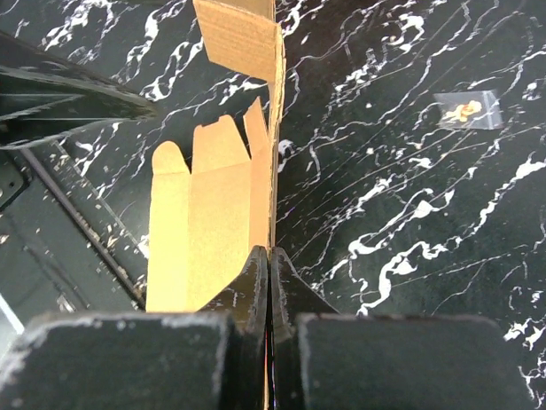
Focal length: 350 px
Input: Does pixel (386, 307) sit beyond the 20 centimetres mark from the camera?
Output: yes
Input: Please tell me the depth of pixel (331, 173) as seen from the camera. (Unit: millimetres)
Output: 366 millimetres
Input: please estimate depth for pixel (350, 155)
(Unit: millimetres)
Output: 365 millimetres
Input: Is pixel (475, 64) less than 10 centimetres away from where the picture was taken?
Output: no
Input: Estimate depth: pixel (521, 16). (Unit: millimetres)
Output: 355 millimetres
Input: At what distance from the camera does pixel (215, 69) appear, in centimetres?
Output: 39.3 centimetres
